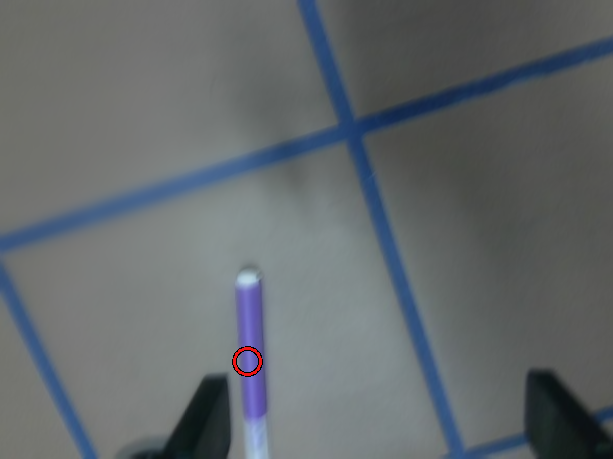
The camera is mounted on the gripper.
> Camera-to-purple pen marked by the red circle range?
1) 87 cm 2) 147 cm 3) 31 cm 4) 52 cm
3
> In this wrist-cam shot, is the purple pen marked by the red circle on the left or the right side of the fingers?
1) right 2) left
2
